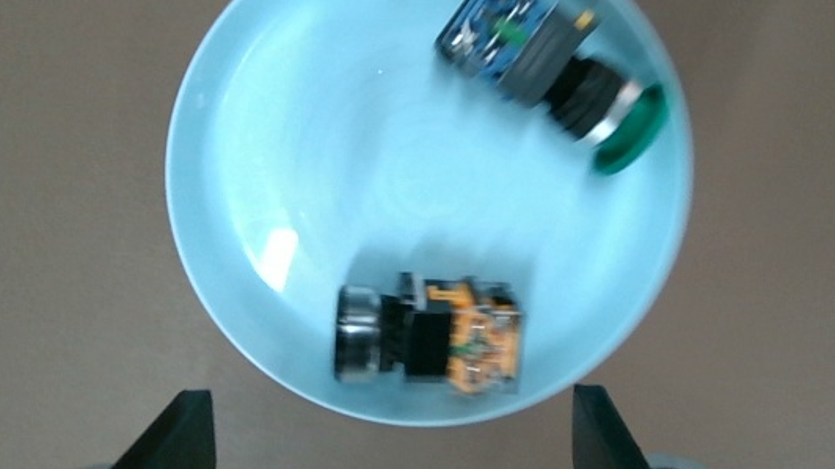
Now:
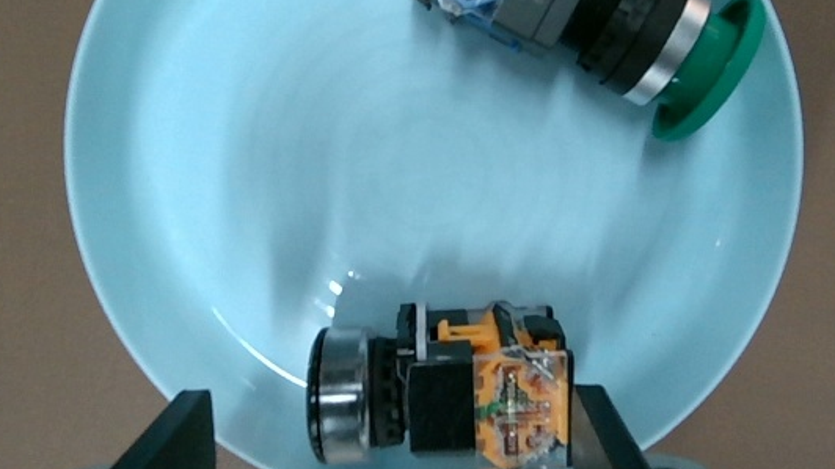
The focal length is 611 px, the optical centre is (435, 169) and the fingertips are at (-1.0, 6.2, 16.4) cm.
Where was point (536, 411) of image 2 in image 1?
[495, 353]
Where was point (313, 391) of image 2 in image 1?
[338, 328]
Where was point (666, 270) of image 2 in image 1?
[589, 263]
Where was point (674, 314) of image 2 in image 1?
[592, 293]
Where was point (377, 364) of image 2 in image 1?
[385, 313]
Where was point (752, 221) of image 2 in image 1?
[651, 234]
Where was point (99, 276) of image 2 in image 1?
[178, 233]
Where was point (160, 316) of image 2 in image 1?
[215, 264]
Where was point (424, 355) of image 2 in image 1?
[424, 306]
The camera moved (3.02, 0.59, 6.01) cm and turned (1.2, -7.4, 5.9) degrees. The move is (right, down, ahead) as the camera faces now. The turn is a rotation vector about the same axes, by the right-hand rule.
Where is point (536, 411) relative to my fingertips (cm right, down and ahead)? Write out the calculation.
Same point in image 1: (495, 353)
Lens distortion: small
With the camera's turn undone = (495, 353) rotated by (-1.2, 7.4, -5.9) degrees = (597, 360)
Shift in x = 597 − 536 = 61 px
Pixels from centre = 597 − 435 = 162 px
Depth = (focal length × move right − pixels from centre × move ahead) / shift = (611 × 3.02 − 162 × 6.01) / 61 = (1845.22 − 973.62) / 61 = 871.6 / 61 = 14.3 cm
Right of the camera = (x − centre x) × depth / focal length = (536 − 435) × 14.3 / 611 = 2.4 cm
Down from the camera = (y − centre y) × depth / focal length = (411 − 169) × 14.3 / 611 = 5.7 cm
From the fingertips = (right, down, depth) − fingertips = (2.4, 5.7, 14.3) − (-1.0, 6.2, 16.4) = (3.4, -0.5, -2.1) cm
Between the fingers? maybe
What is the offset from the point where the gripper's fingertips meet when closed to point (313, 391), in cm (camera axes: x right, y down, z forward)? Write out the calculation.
Same point in image 1: (338, 328)
Lens distortion: small
With the camera's turn undone = (338, 328) rotated by (-1.2, 7.4, -5.9) degrees = (435, 345)
Shift in x = 435 − 313 = 122 px
Pixels from centre = 435 − 435 = 0 px
Depth = (focal length × move right − pixels from centre × move ahead) / shift = (611 × 3.02 − 0 × 6.01) / 122 = (1845.22 − 0) / 122 = 1845.22 / 122 = 15.1 cm
Right of the camera = (x − centre x) × depth / focal length = (313 − 435) × 15.1 / 611 = -3.0 cm
Down from the camera = (y − centre y) × depth / focal length = (391 − 169) × 15.1 / 611 = 5.5 cm
From the fingertips = (right, down, depth) − fingertips = (-3.0, 5.5, 15.1) − (-1.0, 6.2, 16.4) = (-2.0, -0.7, -1.3) cm
Between the fingers? maybe
